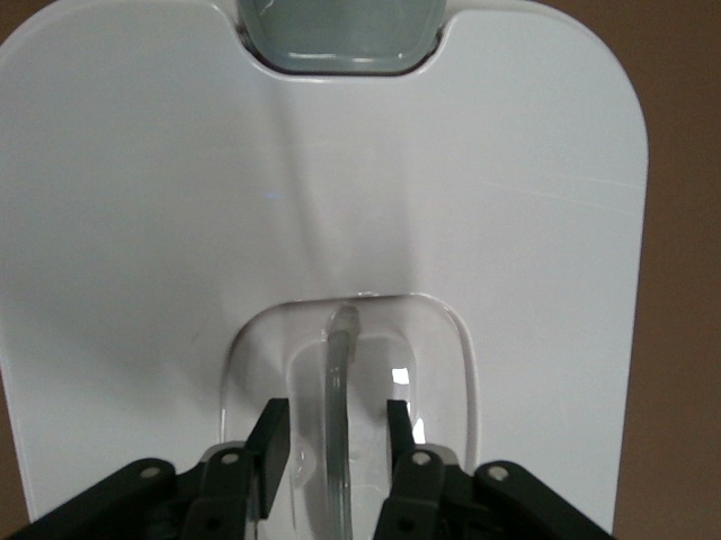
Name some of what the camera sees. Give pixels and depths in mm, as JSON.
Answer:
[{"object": "grey clip", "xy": [338, 35], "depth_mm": 204}]

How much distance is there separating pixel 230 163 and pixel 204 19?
6.3 centimetres

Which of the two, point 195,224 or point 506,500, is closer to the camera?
point 506,500

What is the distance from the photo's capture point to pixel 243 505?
9.3cm

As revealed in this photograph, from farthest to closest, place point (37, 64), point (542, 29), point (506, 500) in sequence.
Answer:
point (542, 29) > point (37, 64) > point (506, 500)

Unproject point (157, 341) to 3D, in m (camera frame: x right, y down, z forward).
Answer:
(-0.101, 0.033, 0.213)

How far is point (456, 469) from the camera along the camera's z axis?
0.121 m

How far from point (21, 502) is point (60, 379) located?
0.068 meters

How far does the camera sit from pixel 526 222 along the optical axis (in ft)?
0.777

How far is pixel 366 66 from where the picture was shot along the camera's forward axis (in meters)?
0.208

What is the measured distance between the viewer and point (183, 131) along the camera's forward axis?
19.9cm

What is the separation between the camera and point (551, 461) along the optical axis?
26.8 centimetres

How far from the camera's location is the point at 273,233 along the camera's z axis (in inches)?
8.47

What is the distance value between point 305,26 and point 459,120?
3.39 inches

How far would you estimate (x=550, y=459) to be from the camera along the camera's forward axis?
0.267 m

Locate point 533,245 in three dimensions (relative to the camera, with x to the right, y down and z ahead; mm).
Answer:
(93, -16, 240)

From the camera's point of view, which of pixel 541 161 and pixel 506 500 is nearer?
pixel 506 500

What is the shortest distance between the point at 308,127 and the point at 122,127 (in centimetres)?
8.3
